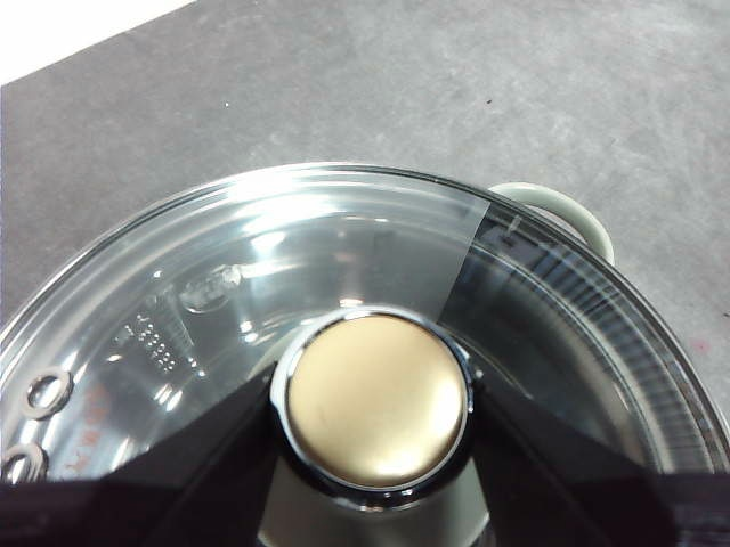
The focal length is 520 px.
- Depth of the knob at (376, 394) from the viewer? Answer in centimeters. Number only.
= 10.7
- please estimate depth for the point at (503, 333)
Answer in centimeters. Number only.
= 21.9
- closer one? the point at (484, 511) / the point at (516, 105)
= point at (484, 511)
- closest to cam between the point at (686, 419) and the point at (449, 152)?
= point at (686, 419)
- How far off is the knob at (376, 394) from the point at (686, 419)? Answer in centimeters. Number only.
= 12.7
- Nearer to camera: the point at (197, 82), or the point at (467, 235)?
= point at (467, 235)
- Now find how far the point at (484, 511) is from the point at (197, 82). Answer in centimeters. Number only.
= 42.4
